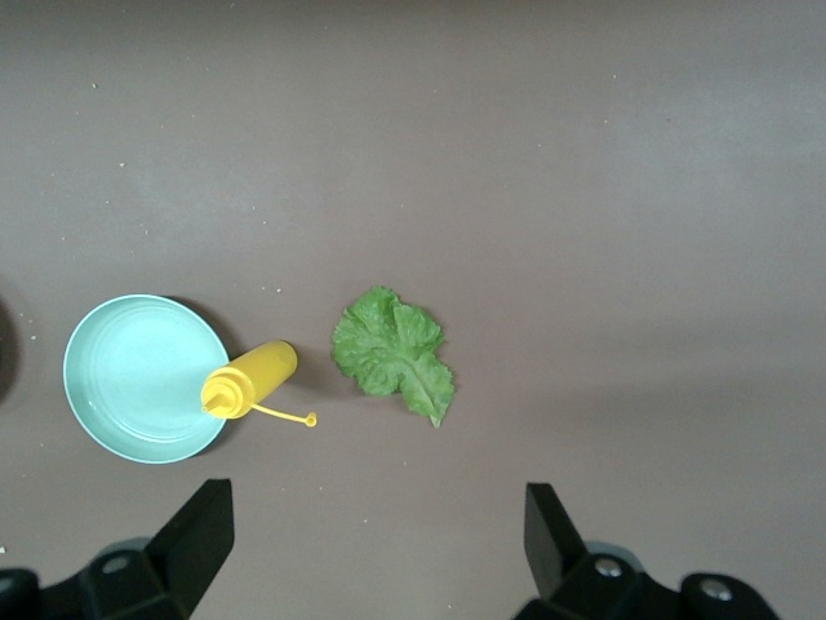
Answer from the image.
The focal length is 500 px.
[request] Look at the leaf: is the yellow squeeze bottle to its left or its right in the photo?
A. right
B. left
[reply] B.
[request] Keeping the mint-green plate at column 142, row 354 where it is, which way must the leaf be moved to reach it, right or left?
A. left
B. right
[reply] A.
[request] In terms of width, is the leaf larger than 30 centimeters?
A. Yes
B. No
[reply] B.
